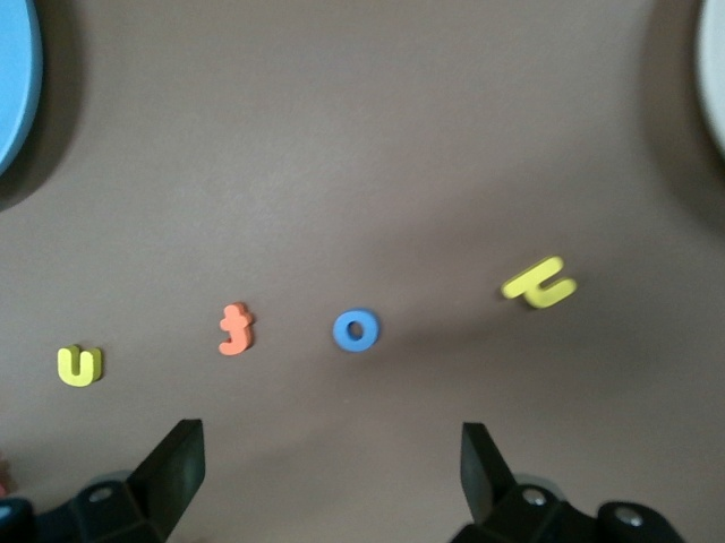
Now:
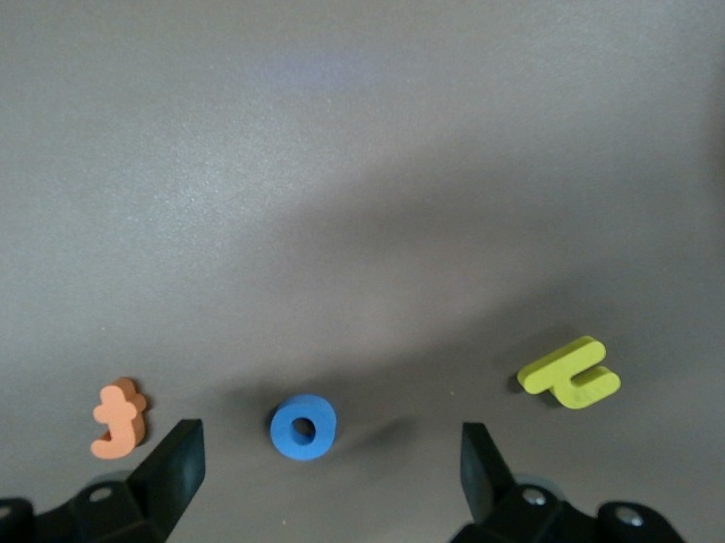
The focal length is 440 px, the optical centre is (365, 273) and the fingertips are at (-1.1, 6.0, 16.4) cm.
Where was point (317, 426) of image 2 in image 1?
[365, 328]
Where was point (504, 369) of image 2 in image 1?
[492, 282]
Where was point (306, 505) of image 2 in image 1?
[360, 385]
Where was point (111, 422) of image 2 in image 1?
[231, 330]
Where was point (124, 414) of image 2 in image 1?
[239, 324]
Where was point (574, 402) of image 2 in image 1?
[542, 302]
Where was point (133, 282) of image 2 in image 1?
[241, 237]
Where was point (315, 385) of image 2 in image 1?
[362, 301]
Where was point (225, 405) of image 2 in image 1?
[304, 317]
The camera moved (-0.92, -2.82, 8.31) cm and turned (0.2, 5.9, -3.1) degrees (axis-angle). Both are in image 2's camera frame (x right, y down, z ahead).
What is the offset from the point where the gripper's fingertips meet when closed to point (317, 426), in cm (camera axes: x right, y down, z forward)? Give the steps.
In image 1: (365, 328)
Lens distortion: small
With the camera's turn undone = (365, 328) rotated by (-0.2, -5.9, 3.1) degrees = (316, 329)
Disparity in y = 329 - 426 = -97 px
Pixels from centre = 329 - 273 = 56 px
Depth = (focal length * move down - pixels from centre * move ahead) / disparity = (440 * (-2.82) - 56 * 8.31) / (-97) = (-1240.8 - 465.36) / (-97) = -1706.16 / (-97) = 17.6 cm
Right of the camera = (x - centre x) * depth / focal length = (317 - 365) * 17.6 / 440 = -1.9 cm
Down from the camera = (y - centre y) * depth / focal length = (426 - 273) * 17.6 / 440 = 6.1 cm
Offset = (right, down, depth) - fingertips = (-1.9, 6.1, 17.6) - (-1.1, 6.0, 16.4) = (-0.8, 0.1, 1.2) cm
Between the fingers? maybe
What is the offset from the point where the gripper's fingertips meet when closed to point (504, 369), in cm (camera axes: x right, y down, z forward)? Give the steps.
In image 1: (492, 282)
Lens distortion: small
With the camera's turn undone = (492, 282) rotated by (-0.2, -5.9, 3.1) degrees = (444, 289)
Disparity in y = 289 - 369 = -80 px
Pixels from centre = 289 - 273 = 16 px
Depth = (focal length * move down - pixels from centre * move ahead) / disparity = (440 * (-2.82) - 16 * 8.31) / (-80) = (-1240.8 - 132.96) / (-80) = -1373.76 / (-80) = 17.2 cm
Right of the camera = (x - centre x) * depth / focal length = (504 - 365) * 17.2 / 440 = 5.4 cm
Down from the camera = (y - centre y) * depth / focal length = (369 - 273) * 17.2 / 440 = 3.8 cm
Offset = (right, down, depth) - fingertips = (5.4, 3.8, 17.2) - (-1.1, 6.0, 16.4) = (6.5, -2.2, 0.8) cm
Between the fingers? no
